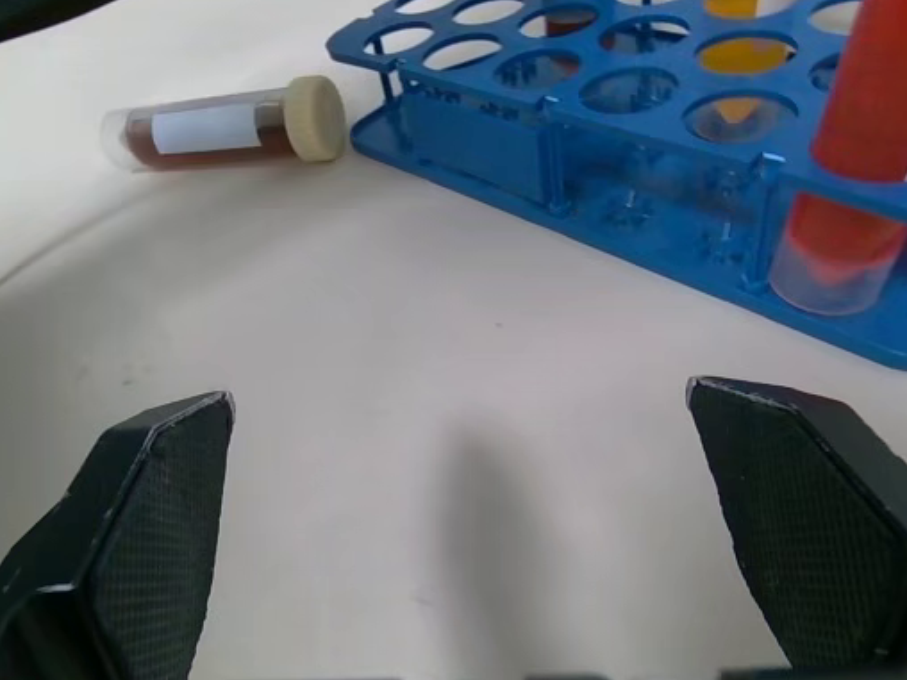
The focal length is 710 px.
width (the brown tube at (220, 127)): 1.2in
the brown tube at (220, 127) camera range: 11.3in
